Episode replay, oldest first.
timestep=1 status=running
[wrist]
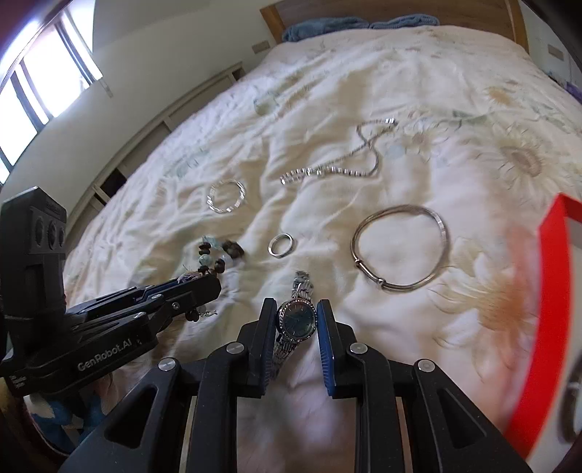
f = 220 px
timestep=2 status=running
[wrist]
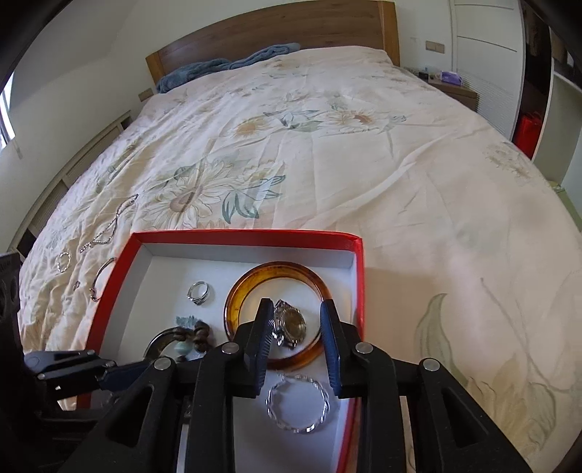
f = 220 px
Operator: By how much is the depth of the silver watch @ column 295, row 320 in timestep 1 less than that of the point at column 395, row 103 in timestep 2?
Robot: 25.7 centimetres
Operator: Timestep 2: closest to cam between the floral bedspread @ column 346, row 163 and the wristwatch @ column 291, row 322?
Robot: The wristwatch
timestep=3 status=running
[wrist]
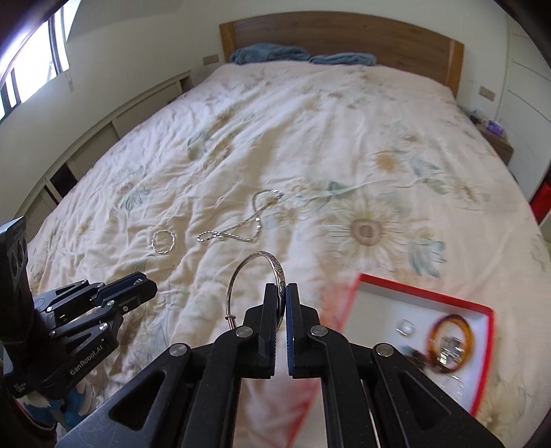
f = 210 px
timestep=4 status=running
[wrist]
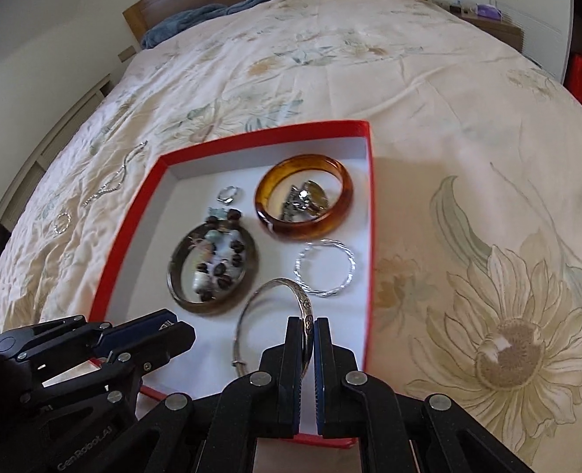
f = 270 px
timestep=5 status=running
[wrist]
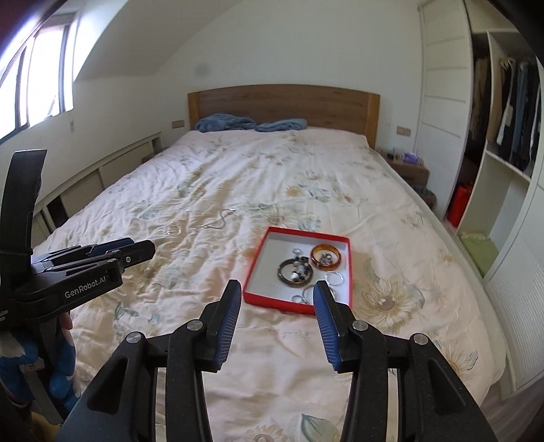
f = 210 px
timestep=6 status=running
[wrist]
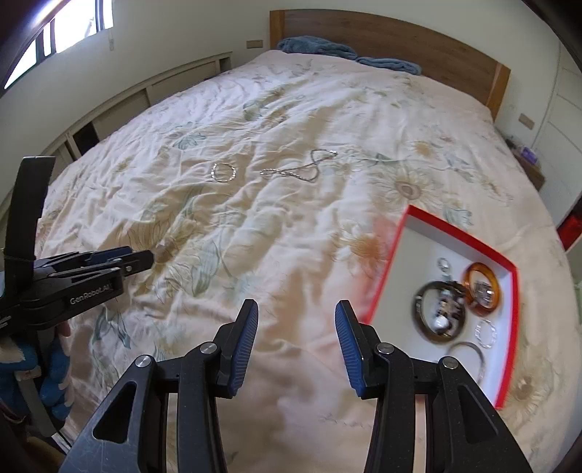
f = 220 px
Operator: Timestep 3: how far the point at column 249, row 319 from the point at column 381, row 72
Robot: 129.4 centimetres
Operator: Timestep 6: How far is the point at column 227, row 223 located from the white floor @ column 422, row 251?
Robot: 26.5 centimetres
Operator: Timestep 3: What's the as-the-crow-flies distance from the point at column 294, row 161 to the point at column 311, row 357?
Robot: 38.2 centimetres
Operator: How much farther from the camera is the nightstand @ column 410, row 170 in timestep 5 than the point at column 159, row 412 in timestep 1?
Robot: 149.9 centimetres
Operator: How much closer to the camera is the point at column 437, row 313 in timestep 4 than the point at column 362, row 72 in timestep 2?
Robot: 51.8 centimetres
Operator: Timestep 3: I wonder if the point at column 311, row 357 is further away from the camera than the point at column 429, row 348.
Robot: No
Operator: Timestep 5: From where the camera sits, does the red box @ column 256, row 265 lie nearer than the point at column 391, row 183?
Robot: Yes
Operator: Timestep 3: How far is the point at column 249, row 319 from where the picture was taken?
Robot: 8.8 centimetres
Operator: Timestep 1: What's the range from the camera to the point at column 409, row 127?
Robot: 19.3 centimetres
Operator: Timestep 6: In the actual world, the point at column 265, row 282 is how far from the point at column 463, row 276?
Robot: 25.7 centimetres
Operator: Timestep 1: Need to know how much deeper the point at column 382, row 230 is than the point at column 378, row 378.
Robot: 9.1 centimetres
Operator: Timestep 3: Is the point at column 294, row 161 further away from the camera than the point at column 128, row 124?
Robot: No
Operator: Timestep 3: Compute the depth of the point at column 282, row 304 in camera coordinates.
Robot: 11.0 centimetres
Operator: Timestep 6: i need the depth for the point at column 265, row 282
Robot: 24.2 centimetres
